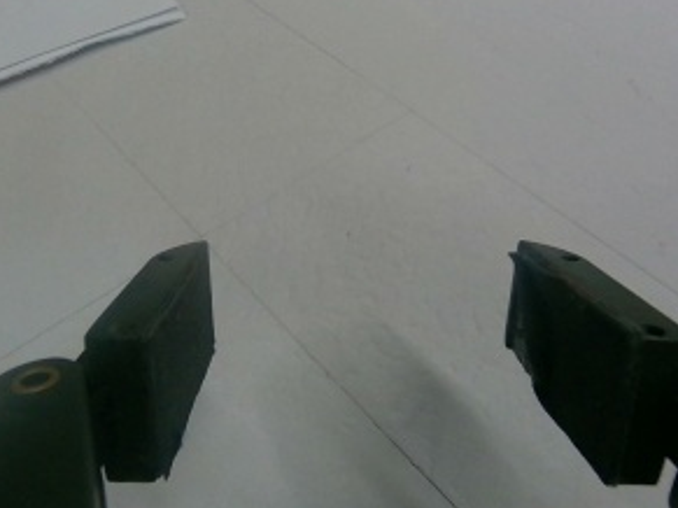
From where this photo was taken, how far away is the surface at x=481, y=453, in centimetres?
12.0 cm

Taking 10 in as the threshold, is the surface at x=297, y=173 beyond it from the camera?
No

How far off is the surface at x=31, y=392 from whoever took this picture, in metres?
0.059 m

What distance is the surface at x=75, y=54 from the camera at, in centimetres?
18.7 cm

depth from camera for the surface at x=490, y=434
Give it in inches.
4.8 in

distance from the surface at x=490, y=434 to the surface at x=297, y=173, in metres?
0.095 m

